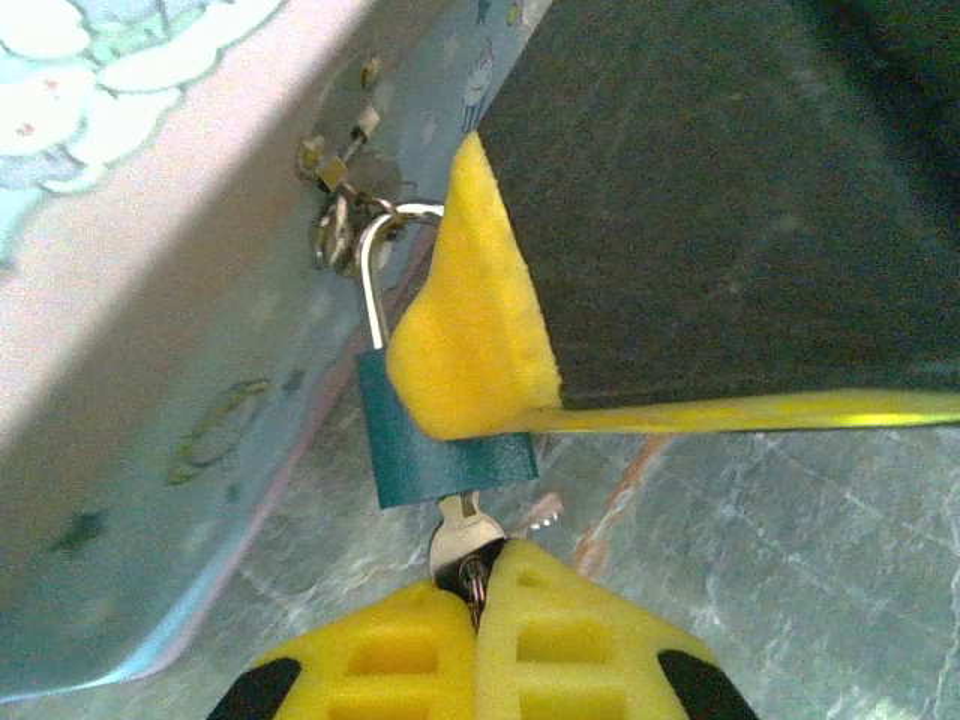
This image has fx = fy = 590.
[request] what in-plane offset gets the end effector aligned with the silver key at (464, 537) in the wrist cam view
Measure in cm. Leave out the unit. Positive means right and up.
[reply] -0.2, 1.0
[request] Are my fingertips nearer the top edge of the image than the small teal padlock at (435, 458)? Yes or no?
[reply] no
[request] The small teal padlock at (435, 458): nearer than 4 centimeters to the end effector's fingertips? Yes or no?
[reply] yes
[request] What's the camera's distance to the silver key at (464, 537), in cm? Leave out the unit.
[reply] 8.8
